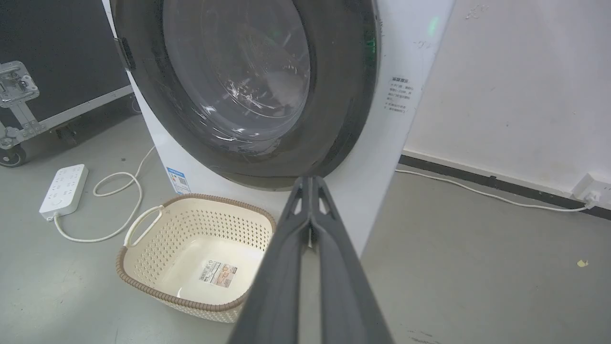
The surface at x=419, y=278 appears at a camera distance of 23.7 inches.
The surface at x=132, y=125 appears at a camera distance of 45.8 inches.
The surface at x=531, y=318 appears at a camera distance of 20.6 inches.
The surface at x=228, y=178 appears at a camera distance of 20.6 inches.
The surface at x=438, y=211 appears at a camera distance of 30.8 inches.
